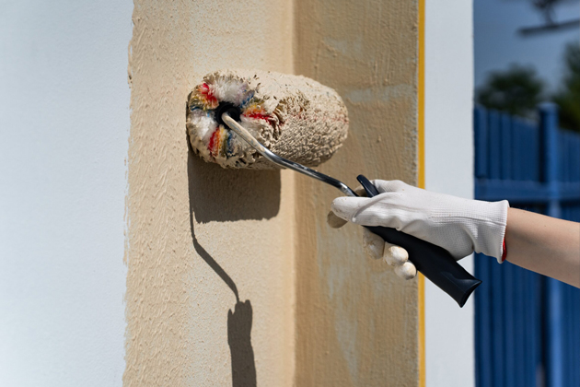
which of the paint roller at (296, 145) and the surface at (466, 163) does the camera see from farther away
The surface at (466, 163), it's more distant.
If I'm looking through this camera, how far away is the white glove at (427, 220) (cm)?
The depth is 72.1 centimeters.
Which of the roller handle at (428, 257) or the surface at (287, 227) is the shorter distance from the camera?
It looks like the roller handle at (428, 257) is nearer.
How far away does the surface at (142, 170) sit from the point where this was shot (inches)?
Its depth is about 26.7 inches.
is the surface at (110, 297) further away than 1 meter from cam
Nope
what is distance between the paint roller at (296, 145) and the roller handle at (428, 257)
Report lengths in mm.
It's about 185 millimeters.
